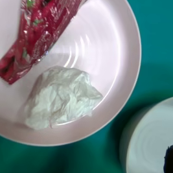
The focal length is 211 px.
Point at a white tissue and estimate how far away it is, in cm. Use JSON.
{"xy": [59, 98], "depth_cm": 19.3}
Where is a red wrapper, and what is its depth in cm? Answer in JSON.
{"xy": [46, 21], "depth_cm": 20.0}
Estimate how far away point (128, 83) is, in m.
0.215
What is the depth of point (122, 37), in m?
0.222
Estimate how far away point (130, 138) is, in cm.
18.2
